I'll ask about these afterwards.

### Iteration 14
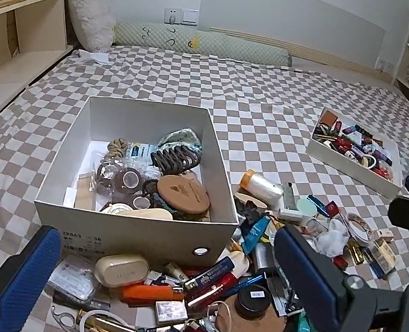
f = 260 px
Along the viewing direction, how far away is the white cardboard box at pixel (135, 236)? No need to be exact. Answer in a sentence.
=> The camera is 31 centimeters from the white cardboard box at pixel (135, 236).
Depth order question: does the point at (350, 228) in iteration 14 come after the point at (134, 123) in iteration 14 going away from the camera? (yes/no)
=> No
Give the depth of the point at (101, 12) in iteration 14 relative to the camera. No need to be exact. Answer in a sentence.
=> That's 86 centimeters.

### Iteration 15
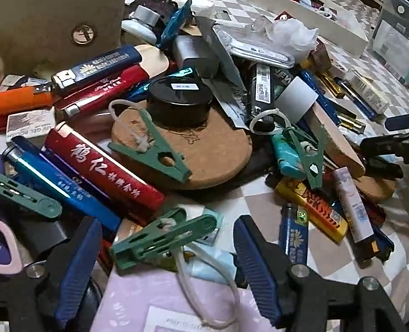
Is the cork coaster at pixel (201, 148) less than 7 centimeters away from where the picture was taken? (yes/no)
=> No
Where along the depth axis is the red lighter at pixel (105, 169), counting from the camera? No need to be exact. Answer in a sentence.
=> The camera is 13 centimeters from the red lighter at pixel (105, 169).
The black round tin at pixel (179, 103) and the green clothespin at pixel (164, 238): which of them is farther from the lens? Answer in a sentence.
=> The black round tin is further away.
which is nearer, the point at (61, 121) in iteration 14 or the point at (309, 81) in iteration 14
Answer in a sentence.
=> It's the point at (61, 121) in iteration 14.
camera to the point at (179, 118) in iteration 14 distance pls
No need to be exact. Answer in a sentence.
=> It's 55 centimeters away.
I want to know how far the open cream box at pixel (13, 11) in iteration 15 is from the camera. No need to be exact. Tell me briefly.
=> Estimated at 14 centimeters.
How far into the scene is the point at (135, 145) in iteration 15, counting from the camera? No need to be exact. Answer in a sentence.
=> The camera is 15 centimeters from the point at (135, 145) in iteration 15.
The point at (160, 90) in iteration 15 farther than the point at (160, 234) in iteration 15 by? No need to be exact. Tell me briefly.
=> Estimated 6 centimeters.
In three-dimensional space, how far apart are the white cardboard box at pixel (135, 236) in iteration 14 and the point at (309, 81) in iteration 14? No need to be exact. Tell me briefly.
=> About 110 centimeters, straight-line.
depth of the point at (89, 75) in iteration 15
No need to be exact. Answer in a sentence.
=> The camera is 17 centimeters from the point at (89, 75) in iteration 15.
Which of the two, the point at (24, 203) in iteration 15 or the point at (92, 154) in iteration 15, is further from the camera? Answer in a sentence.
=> The point at (92, 154) in iteration 15 is the farther one.
